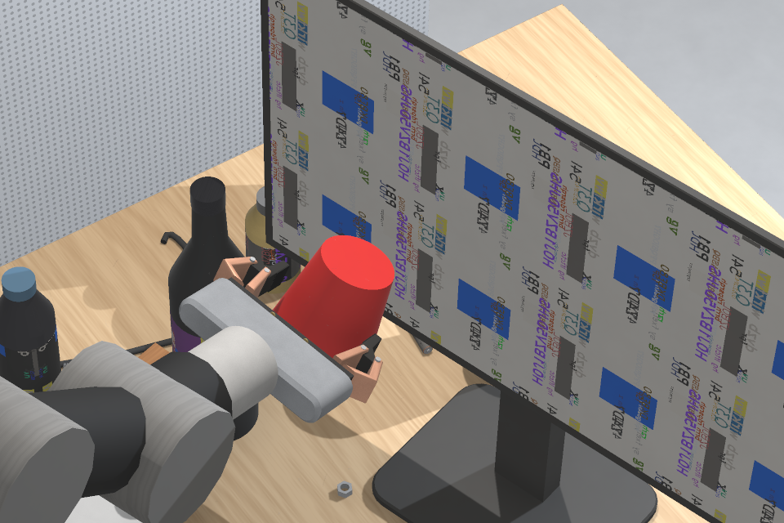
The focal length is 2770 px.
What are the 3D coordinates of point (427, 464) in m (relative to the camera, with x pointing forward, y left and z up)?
(2.509, -0.032, -0.184)

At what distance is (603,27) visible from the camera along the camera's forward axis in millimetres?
3831

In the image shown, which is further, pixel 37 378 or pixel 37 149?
pixel 37 149

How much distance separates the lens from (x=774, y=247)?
2.040 meters

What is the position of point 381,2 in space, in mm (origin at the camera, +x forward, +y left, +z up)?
(3170, 12, 296)

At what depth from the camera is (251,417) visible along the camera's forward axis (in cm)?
253.0

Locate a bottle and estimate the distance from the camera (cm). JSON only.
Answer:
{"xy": [27, 333], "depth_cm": 246.3}

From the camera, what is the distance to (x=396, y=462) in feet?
8.234

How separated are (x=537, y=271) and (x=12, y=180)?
91.5 cm

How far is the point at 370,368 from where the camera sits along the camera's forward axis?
2157 mm

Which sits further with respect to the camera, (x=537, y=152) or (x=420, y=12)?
(x=420, y=12)

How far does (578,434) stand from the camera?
2361 mm

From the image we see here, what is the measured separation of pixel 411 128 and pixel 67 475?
1.755 ft

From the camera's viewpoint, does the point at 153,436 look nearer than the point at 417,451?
Yes

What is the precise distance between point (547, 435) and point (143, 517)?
21.31 inches

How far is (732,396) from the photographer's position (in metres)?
2.184

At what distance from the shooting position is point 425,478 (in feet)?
8.196

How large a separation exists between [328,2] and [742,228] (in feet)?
1.310
